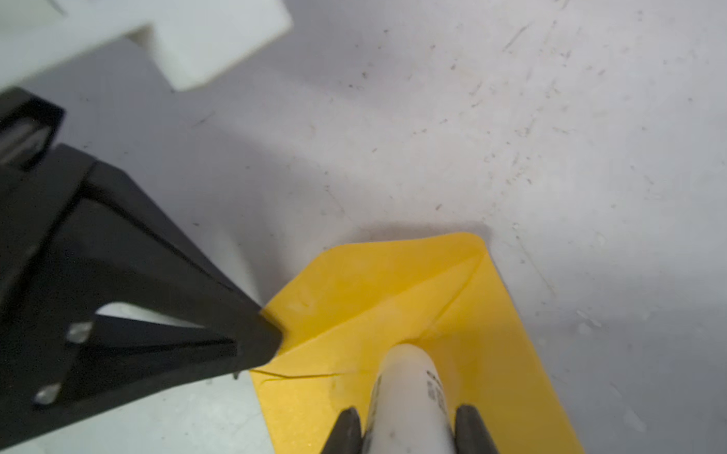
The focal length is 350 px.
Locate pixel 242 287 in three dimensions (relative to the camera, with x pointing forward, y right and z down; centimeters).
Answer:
(15.9, -5.2, 2.5)

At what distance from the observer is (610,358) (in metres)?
0.13

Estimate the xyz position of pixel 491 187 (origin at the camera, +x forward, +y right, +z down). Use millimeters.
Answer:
(151, 58, -17)

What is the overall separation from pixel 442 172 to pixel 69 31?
0.406ft

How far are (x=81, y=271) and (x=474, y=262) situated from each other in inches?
4.94

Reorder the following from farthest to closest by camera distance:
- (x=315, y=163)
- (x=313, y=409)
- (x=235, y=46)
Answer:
(x=315, y=163) > (x=313, y=409) > (x=235, y=46)

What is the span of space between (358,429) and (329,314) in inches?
2.52

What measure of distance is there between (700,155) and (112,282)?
222 millimetres

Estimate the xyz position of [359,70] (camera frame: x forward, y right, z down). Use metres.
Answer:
(0.172, -0.001, -0.072)

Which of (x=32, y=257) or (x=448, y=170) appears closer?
(x=32, y=257)

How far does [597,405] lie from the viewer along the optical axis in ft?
0.42

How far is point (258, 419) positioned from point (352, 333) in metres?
0.05

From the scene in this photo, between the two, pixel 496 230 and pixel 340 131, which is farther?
pixel 340 131

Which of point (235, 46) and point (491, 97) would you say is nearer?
point (235, 46)

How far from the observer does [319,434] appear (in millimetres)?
142

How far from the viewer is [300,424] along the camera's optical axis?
14.4 centimetres

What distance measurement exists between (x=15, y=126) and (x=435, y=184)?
0.461 feet

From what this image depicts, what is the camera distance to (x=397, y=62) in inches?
6.69

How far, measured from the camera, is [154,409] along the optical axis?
0.510ft

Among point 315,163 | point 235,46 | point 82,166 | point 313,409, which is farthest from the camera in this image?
point 315,163

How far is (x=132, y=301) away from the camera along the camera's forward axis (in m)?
0.10

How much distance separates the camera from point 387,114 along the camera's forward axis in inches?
6.51

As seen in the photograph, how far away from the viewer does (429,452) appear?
72mm
